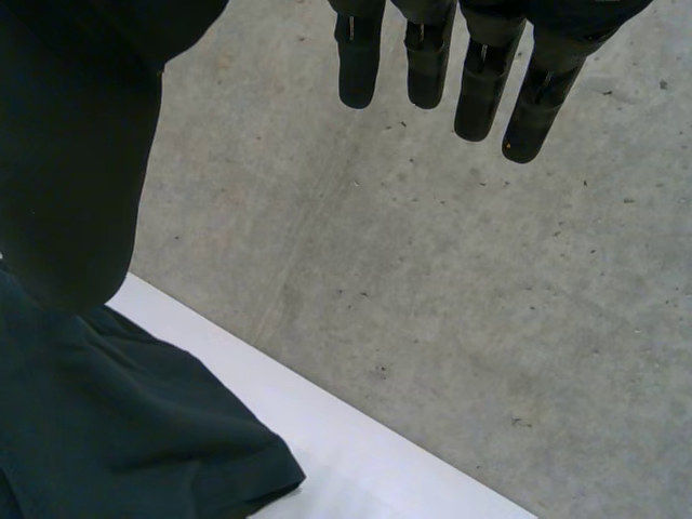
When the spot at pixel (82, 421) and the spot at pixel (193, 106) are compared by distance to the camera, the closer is the spot at pixel (82, 421).
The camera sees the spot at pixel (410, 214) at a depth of 0.636 metres.
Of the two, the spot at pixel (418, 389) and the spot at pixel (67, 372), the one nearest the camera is the spot at pixel (67, 372).
